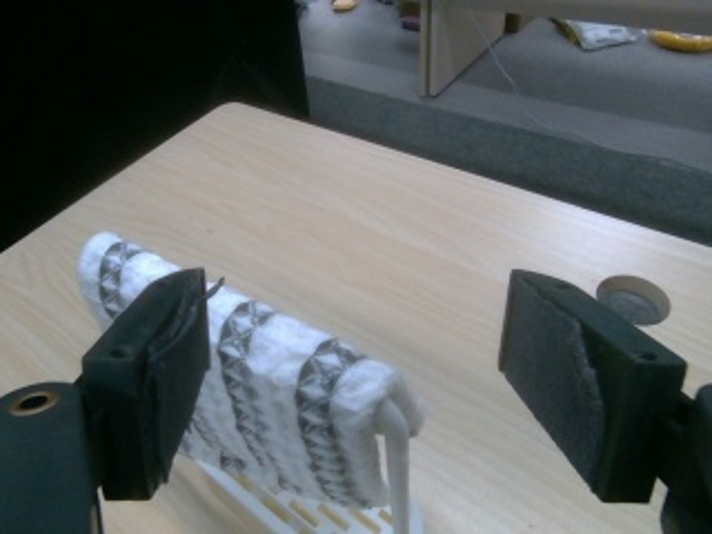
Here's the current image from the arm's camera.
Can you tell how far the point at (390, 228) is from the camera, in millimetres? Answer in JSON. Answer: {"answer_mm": 465}
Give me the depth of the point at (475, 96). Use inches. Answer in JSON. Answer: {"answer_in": 69.0}
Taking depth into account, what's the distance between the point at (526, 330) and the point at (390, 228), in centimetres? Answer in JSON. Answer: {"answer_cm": 37.3}
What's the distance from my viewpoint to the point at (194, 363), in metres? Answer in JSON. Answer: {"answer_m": 0.087}
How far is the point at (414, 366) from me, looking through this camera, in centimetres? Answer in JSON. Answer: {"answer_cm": 36.4}
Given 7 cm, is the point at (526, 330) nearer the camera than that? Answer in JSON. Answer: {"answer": false}
